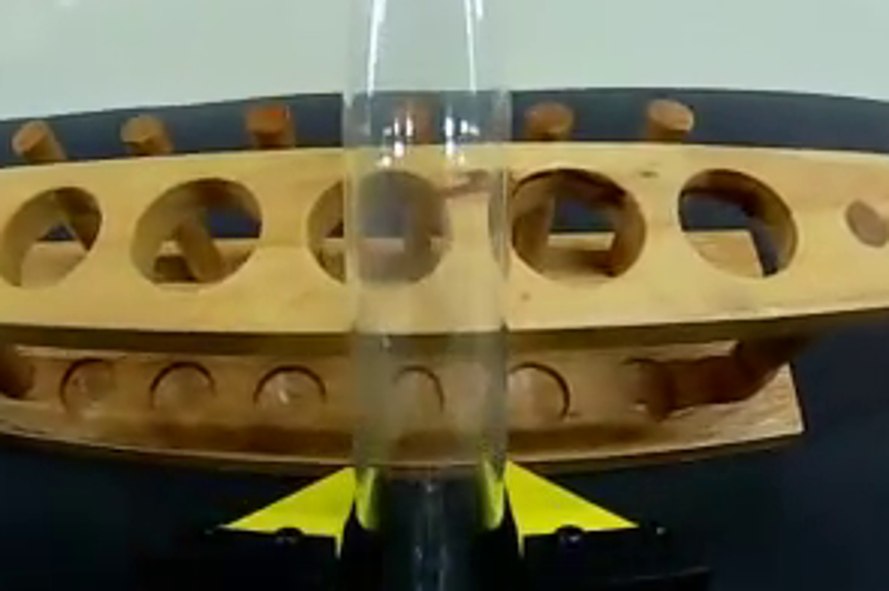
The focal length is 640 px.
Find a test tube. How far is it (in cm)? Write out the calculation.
Pixel: (423, 125)
Endpoints: (354, 367), (504, 367)
Size in the image = 504 − 354 = 150 px
Real size ≈ 2.2 cm
Distance = focal length × real size / size in the image = 640 × 2.2 / 150 = 9.4 cm
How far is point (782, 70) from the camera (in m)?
1.520
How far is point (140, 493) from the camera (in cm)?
14.5
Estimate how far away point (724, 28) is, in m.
1.605
